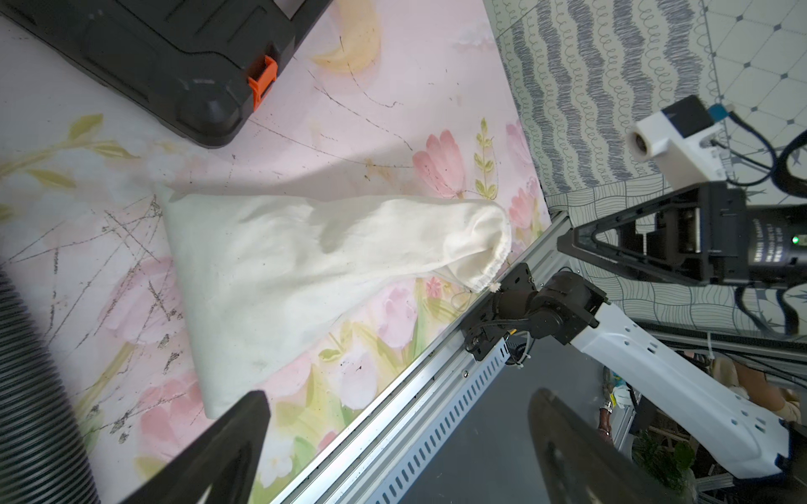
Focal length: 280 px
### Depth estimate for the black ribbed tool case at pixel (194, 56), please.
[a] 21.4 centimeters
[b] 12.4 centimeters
[a]

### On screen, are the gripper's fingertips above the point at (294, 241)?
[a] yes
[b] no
[b]

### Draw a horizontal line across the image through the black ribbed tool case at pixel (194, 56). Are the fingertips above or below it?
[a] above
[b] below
[b]

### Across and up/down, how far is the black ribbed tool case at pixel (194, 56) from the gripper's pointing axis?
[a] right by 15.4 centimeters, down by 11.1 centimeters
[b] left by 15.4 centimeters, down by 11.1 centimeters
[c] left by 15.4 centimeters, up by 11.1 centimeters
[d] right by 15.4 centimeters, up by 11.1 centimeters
[c]

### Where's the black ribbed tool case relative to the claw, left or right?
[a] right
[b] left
[b]

